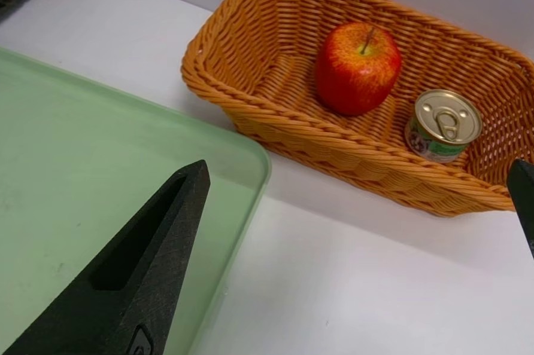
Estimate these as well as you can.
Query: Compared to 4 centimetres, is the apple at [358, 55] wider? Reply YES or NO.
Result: YES
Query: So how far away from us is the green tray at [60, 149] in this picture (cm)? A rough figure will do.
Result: approximately 31 centimetres
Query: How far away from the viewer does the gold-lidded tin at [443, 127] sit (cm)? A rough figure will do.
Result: approximately 36 centimetres
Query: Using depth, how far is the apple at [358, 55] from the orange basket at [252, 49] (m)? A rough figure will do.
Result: approximately 0.10 metres
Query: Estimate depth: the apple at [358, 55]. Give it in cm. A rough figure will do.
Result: approximately 34 centimetres
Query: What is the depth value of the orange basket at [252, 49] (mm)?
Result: approximately 368 millimetres
